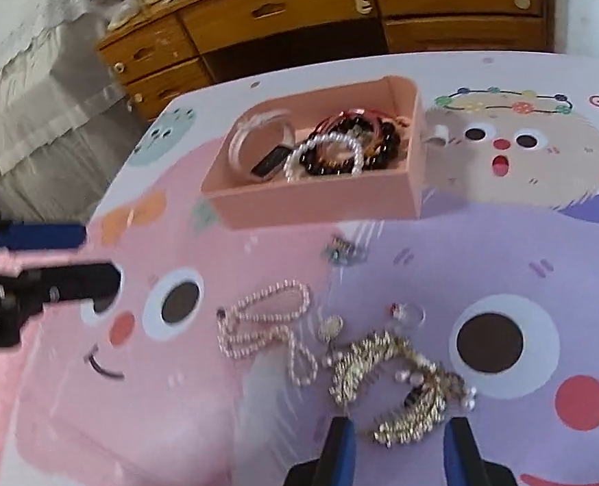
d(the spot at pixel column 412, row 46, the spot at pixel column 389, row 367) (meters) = 0.818
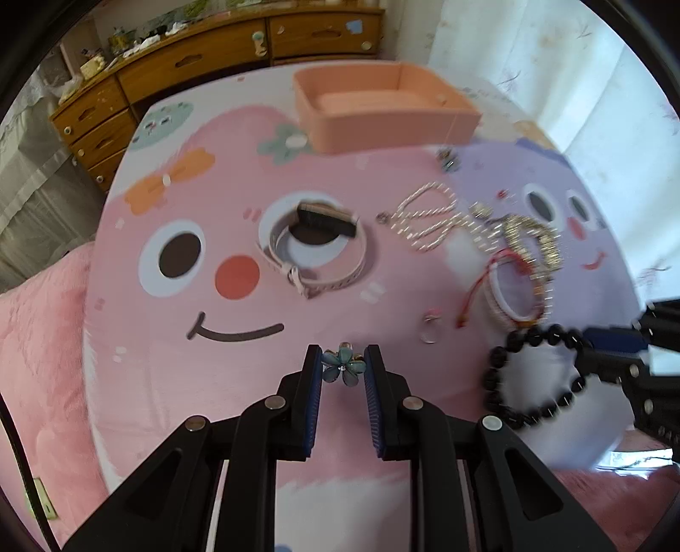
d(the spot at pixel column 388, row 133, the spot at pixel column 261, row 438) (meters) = 0.247
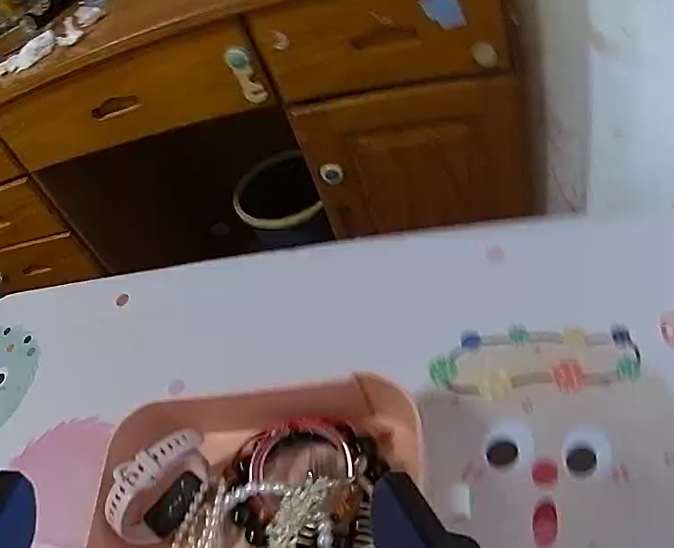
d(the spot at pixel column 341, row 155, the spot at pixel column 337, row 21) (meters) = 0.226
